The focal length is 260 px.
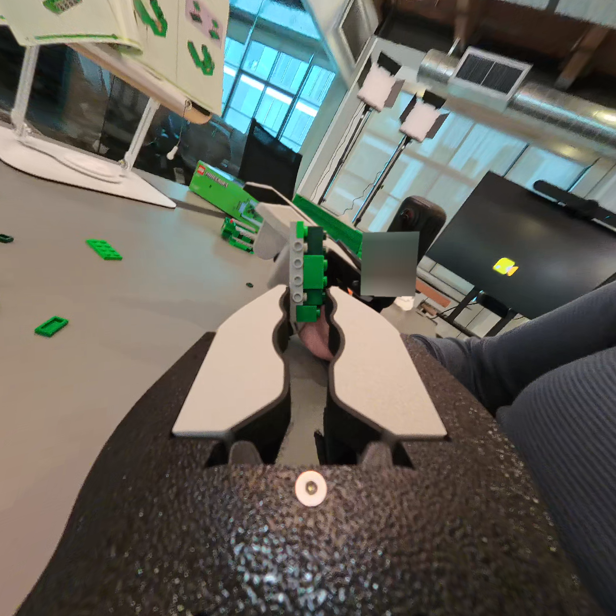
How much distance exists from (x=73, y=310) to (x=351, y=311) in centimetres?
19.5

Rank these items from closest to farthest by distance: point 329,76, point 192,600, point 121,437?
point 192,600
point 121,437
point 329,76

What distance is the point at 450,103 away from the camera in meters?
3.67

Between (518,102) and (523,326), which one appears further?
(518,102)

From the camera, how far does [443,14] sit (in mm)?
3122

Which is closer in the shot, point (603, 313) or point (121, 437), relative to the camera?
point (121, 437)

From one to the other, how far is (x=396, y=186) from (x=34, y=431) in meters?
4.83

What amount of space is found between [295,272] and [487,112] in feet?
15.96

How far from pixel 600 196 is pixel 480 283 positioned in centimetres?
192.2

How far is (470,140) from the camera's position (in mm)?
3735

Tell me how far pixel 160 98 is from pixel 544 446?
63.8 centimetres

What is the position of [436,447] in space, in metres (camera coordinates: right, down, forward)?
(0.030, 0.032, 0.061)

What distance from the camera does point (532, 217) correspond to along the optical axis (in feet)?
8.07

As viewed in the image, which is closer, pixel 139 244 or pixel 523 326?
pixel 139 244

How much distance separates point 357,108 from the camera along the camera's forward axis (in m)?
4.04

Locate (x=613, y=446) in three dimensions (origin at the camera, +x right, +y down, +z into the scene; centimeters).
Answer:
(18.5, 8.4, 15.8)

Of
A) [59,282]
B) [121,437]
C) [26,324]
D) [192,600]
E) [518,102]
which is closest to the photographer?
[192,600]

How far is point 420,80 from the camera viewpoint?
10.763 feet

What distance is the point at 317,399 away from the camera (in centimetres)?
24.0

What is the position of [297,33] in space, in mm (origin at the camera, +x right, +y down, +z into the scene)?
(-164, -4234, 4013)

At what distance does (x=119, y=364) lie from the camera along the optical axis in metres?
0.17

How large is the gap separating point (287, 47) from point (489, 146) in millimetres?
3666

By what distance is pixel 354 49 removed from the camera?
11.496 ft
